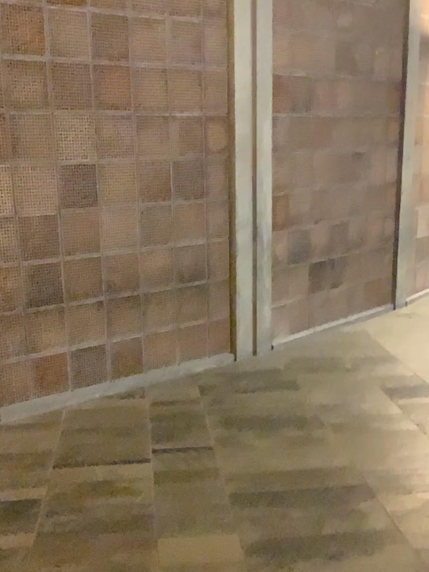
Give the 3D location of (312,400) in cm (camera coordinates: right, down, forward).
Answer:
(54, 64, 441)

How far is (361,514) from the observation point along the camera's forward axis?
10.1 ft

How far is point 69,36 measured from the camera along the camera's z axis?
4.26 metres

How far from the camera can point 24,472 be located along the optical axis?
352cm

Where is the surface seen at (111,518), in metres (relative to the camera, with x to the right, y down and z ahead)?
(-0.40, 0.90, 3.07)

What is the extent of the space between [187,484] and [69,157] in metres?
1.92

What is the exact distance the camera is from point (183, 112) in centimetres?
482

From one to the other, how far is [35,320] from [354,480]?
1.93m

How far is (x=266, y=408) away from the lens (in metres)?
4.29

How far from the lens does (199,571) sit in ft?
8.77

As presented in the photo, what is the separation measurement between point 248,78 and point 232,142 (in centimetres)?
41

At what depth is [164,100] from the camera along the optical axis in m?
4.71

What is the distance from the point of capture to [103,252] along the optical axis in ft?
15.0

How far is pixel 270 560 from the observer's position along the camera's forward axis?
2.74 m

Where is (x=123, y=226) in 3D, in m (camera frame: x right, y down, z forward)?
(-0.52, -0.34, 4.63)
